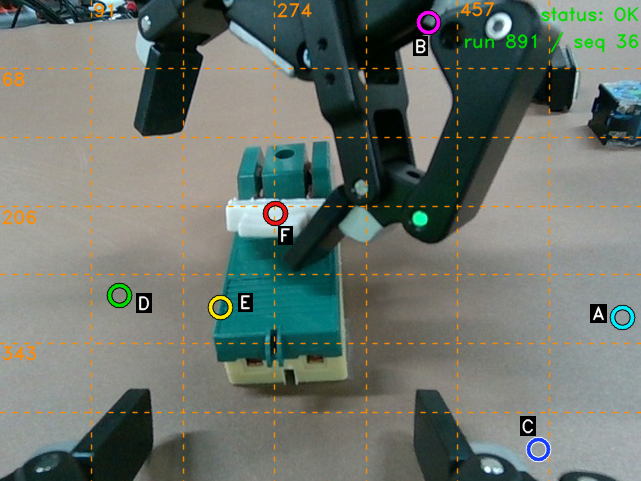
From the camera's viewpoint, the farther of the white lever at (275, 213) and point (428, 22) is the white lever at (275, 213).
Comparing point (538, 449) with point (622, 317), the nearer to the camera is point (538, 449).
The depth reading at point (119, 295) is 20 cm.
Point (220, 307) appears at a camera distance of 15 cm.
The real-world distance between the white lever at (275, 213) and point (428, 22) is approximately 8 cm.
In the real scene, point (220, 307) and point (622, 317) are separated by 16 cm, point to point.
